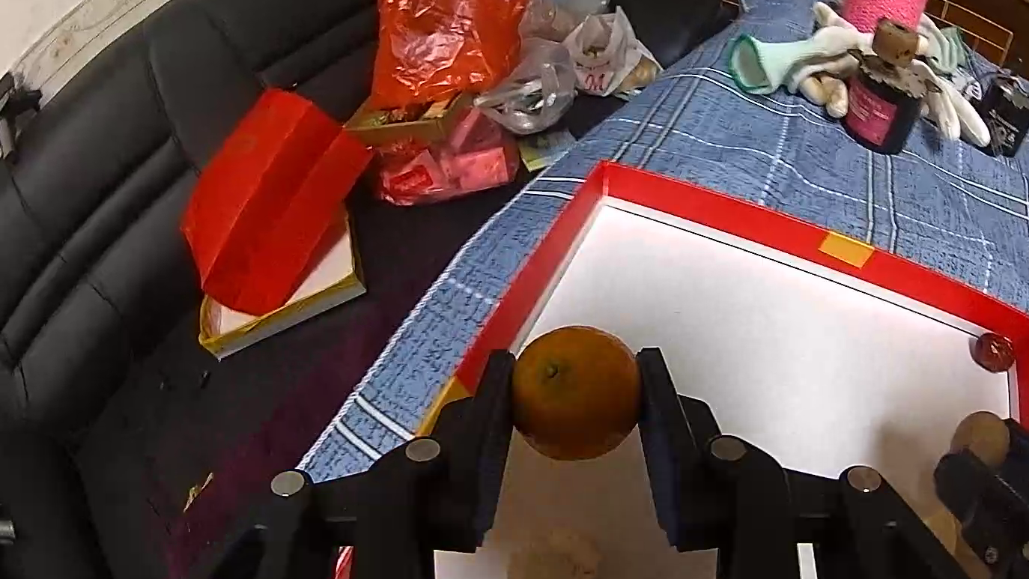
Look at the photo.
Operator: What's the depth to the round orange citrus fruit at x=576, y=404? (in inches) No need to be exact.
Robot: I'd estimate 4 in.
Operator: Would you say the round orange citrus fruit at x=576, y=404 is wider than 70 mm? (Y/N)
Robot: N.
